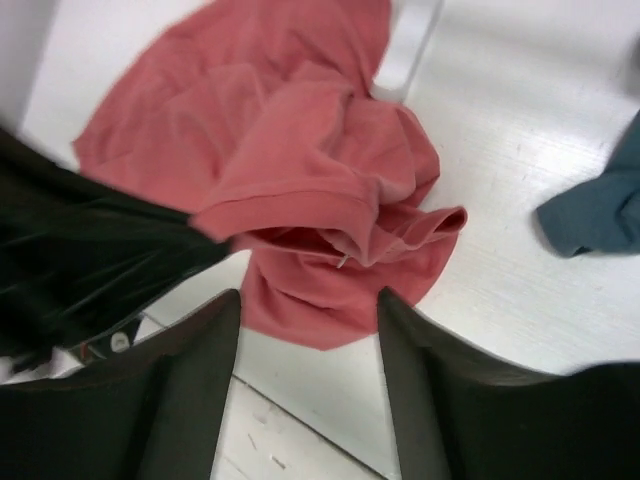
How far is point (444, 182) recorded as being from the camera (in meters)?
0.368

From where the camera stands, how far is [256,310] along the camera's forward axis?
0.406 metres

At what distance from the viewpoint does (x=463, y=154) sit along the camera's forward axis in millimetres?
363

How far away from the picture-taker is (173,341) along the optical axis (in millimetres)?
92

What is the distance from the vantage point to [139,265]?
0.621ft

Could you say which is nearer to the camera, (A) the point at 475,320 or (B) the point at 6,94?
(A) the point at 475,320

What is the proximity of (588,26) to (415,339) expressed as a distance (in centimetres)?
37.3

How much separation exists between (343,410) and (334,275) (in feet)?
0.466

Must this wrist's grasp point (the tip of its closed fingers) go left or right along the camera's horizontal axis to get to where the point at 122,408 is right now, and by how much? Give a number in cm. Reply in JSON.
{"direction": "left", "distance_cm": 2.6}

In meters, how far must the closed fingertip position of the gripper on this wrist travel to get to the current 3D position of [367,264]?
0.083

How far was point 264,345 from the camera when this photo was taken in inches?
17.02

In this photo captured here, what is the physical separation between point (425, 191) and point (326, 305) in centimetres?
13.9

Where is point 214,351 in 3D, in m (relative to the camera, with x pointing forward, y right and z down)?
(0.111, -0.030, 0.031)

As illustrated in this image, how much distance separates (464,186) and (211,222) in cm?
25.3

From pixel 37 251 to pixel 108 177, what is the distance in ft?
1.268

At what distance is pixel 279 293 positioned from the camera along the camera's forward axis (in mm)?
392

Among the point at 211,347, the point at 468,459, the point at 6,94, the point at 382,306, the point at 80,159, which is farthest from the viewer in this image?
the point at 6,94

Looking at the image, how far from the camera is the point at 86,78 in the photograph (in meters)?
0.556

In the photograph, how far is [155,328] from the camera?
491 millimetres

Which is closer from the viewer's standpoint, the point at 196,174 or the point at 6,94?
the point at 196,174

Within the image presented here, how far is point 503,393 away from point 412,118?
1.079ft

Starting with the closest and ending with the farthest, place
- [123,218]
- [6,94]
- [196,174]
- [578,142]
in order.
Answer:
[123,218]
[578,142]
[196,174]
[6,94]

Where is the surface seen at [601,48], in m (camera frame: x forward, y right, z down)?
(0.325, 0.233, -0.162)

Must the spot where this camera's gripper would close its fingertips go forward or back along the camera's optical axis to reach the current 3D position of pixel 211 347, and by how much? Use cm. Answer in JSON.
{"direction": "back", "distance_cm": 4.1}

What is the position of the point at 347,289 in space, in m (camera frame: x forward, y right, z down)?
(0.362, 0.023, 0.043)

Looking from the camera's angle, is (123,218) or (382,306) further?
(123,218)

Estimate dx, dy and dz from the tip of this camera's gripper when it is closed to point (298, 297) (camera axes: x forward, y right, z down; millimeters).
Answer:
(229, -17, 33)
